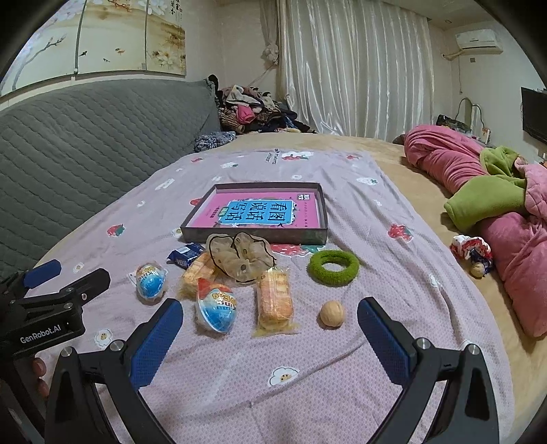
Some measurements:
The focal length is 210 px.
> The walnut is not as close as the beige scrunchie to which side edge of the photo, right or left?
Left.
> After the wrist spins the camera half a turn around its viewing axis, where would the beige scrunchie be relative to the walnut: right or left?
Right.
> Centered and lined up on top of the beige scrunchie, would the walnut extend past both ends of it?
No.
